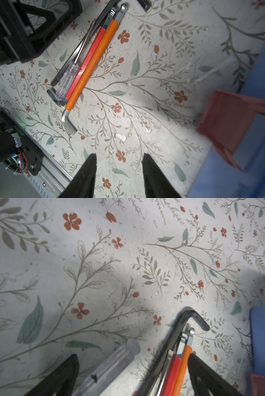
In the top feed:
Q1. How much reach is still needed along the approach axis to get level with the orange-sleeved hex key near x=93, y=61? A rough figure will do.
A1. 11 centimetres.

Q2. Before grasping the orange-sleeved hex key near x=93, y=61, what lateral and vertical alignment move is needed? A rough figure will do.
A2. Left 4 centimetres, up 6 centimetres.

